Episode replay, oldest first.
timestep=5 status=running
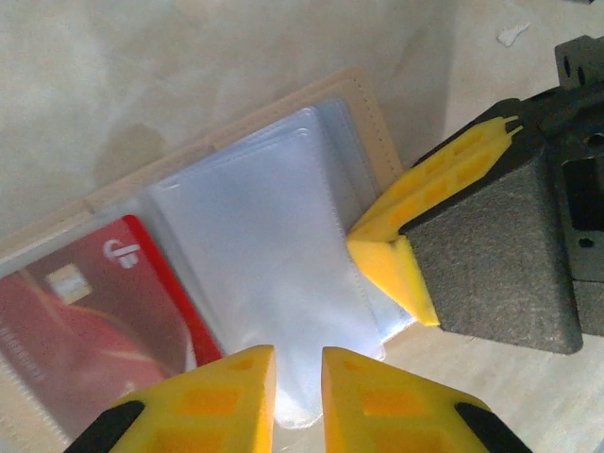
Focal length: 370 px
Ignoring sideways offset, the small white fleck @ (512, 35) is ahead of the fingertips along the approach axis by eleven centimetres.
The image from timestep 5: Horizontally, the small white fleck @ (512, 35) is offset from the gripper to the right.
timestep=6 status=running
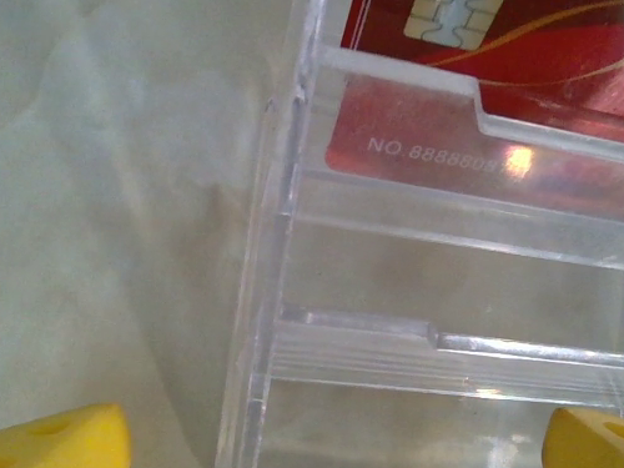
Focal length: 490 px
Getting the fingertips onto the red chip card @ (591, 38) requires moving three centimetres to the right, seven centimetres up and zero centimetres forward.
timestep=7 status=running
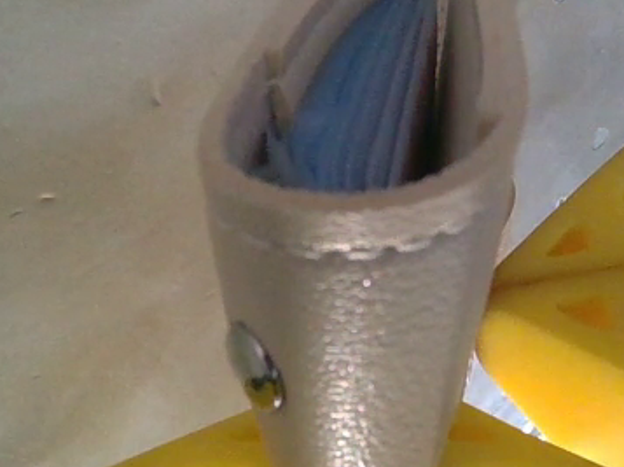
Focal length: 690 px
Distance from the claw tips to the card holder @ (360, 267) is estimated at six centimetres.
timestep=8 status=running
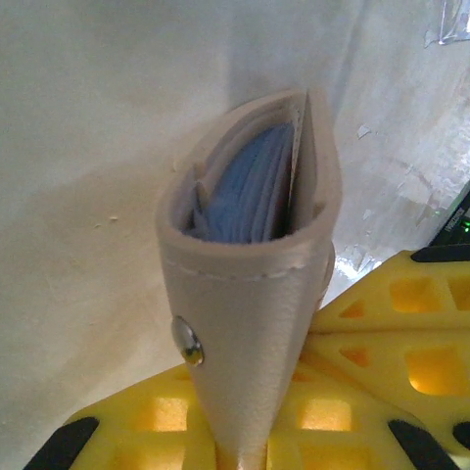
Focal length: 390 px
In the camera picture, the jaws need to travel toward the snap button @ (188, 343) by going up.
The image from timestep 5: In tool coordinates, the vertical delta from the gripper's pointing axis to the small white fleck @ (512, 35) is eight centimetres up.
